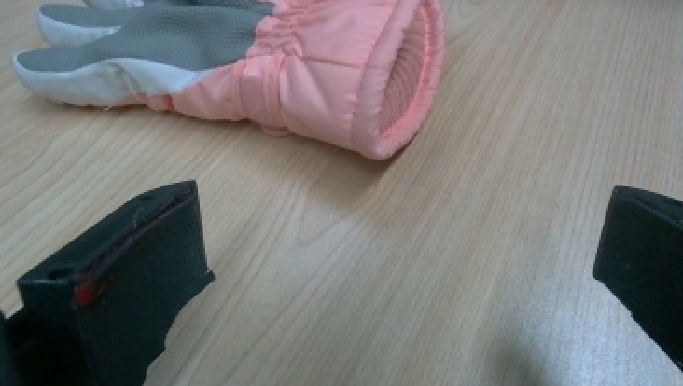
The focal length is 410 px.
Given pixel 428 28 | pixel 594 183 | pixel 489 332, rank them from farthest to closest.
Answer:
1. pixel 428 28
2. pixel 594 183
3. pixel 489 332

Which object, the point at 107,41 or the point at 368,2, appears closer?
the point at 368,2

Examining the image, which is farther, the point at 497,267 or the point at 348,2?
the point at 348,2

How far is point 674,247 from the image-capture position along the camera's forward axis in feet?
0.222

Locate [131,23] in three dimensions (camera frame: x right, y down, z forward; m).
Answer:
(-0.094, -0.076, 0.183)

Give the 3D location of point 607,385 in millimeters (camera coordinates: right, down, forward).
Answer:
(69, 50, 101)

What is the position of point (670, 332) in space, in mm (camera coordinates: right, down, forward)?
(60, 25, 70)

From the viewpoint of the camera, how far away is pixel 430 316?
0.118 m

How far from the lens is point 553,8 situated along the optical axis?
21.2cm

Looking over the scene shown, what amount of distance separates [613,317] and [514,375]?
3.4 centimetres

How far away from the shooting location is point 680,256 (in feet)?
0.218

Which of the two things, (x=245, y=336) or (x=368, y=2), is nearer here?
(x=245, y=336)

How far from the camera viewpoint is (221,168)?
0.536ft

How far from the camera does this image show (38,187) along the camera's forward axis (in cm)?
16.8

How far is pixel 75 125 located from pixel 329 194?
12.9 cm

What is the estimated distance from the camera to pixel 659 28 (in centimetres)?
19.1

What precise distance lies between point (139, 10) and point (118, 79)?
3.4 cm

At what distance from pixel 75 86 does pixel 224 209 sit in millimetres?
101

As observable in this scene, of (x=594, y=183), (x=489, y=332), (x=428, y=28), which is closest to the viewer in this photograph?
(x=489, y=332)

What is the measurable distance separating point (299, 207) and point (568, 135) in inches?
4.29

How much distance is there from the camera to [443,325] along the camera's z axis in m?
0.116

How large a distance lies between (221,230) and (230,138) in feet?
0.153

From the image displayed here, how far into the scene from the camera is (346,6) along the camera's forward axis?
143mm
